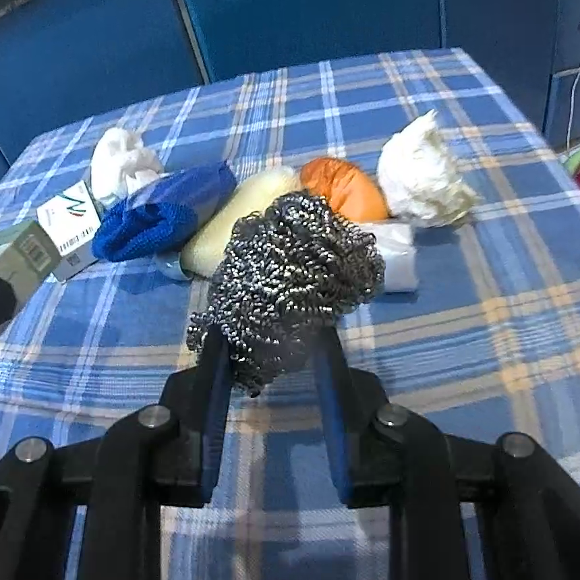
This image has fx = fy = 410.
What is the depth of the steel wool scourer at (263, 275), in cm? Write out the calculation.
Actual span ≈ 3.7 cm
Edge pixels: (229, 239), (317, 331)
Apparent span = √((317 − 229)² + (331 − 239)²) = 127 px
Depth = focal length × actual span ÷ apparent span = 410 × 3.7 ÷ 127 = 11.9 cm
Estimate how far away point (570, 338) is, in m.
0.151
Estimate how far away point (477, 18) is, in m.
0.693
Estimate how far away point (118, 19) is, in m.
0.534
